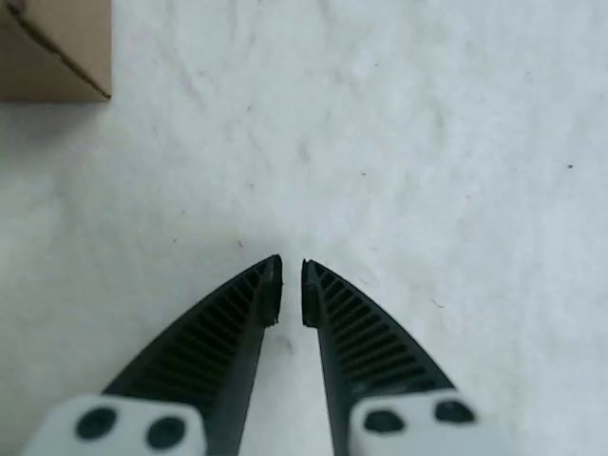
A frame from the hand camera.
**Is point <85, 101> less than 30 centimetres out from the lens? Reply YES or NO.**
YES

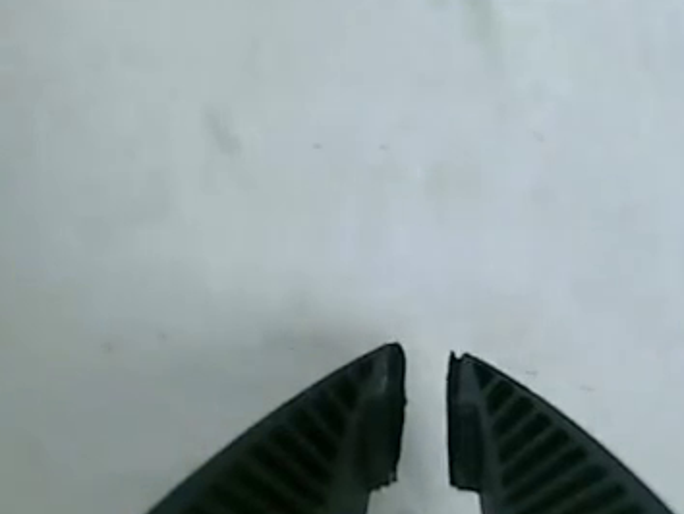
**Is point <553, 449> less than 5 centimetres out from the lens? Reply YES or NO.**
NO

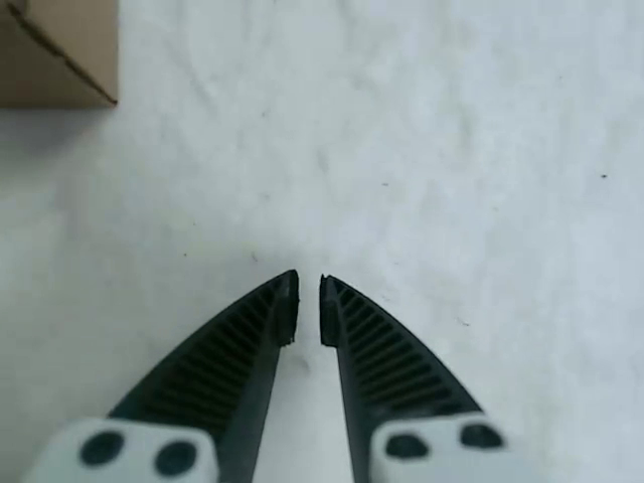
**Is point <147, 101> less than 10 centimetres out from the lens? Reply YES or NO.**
NO

